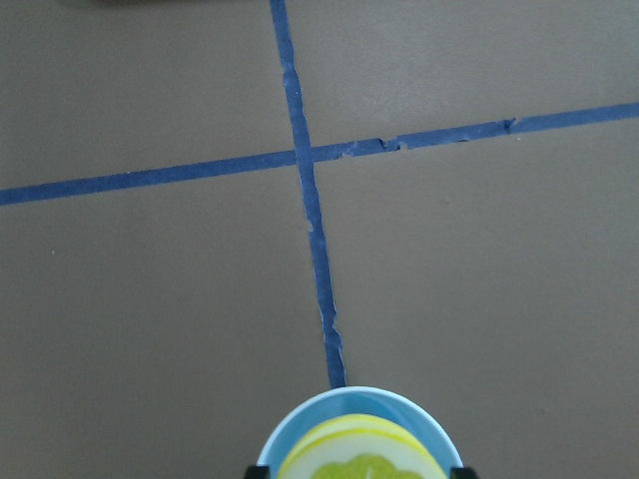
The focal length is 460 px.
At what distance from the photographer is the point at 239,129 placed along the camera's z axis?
283mm

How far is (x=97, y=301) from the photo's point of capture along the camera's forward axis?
0.260 metres

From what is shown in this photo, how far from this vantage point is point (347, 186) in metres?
0.276

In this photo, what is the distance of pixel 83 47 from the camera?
0.964ft

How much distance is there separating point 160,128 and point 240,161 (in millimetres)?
54

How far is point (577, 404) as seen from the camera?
9.85 inches

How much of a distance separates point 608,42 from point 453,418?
259 mm

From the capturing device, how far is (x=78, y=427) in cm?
24.5

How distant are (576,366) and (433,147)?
0.149 m

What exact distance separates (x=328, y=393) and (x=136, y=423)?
0.344ft

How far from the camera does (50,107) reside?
0.932 feet

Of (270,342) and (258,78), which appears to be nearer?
(270,342)

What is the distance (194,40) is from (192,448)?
245 millimetres

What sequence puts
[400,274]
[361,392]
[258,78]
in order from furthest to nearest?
[258,78] > [400,274] > [361,392]

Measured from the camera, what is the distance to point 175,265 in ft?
0.869

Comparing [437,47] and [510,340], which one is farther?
[437,47]

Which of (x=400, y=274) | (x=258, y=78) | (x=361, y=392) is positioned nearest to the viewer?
(x=361, y=392)

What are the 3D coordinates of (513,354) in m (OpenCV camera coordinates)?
(0.107, 0.065, 0.256)

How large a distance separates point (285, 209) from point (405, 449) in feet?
0.482

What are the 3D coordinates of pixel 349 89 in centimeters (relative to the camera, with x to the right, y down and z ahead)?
(1.8, -9.4, 29.0)

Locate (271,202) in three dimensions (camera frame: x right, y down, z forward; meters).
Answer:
(-0.029, -0.021, 0.274)

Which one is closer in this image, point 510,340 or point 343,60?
point 510,340

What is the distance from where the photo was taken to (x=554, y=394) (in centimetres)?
25.1
